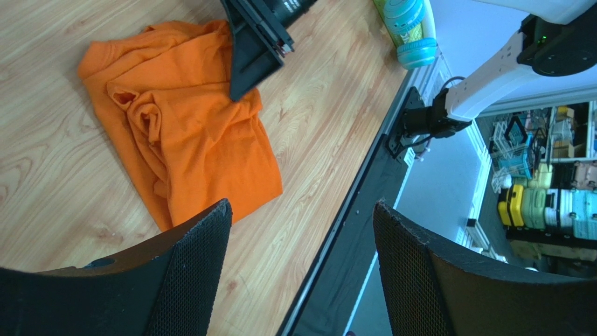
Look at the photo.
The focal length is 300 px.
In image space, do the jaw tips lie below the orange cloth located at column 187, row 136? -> Yes.
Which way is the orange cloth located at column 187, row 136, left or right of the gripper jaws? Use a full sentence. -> To bring the tool in line with the orange cloth, nudge it left.
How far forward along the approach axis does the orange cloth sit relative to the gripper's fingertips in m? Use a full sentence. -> Along the tool axis, the orange cloth sits beyond the tool tip by 0.166 m.
